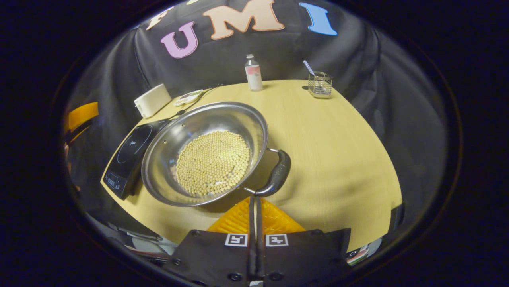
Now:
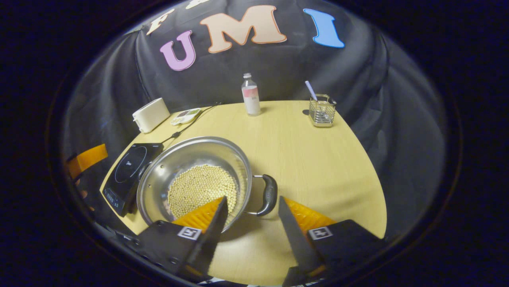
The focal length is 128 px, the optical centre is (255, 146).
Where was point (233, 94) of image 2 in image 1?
[234, 76]
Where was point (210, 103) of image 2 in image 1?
[212, 85]
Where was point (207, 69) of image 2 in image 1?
[209, 54]
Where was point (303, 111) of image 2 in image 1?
[302, 87]
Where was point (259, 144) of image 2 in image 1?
[265, 111]
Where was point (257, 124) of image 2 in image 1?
[261, 98]
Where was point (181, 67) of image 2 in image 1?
[182, 55]
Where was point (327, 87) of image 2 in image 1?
[323, 69]
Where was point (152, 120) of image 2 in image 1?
[154, 105]
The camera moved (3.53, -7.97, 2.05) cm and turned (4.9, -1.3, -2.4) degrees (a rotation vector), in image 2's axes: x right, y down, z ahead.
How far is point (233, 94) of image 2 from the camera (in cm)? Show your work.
Same point in image 1: (234, 76)
Lens distortion: too large to triangulate
Depth by eye ≈ 63.7 cm
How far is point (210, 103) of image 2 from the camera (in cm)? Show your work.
Same point in image 1: (212, 85)
Lens distortion: too large to triangulate
Depth by eye ≈ 69.3 cm
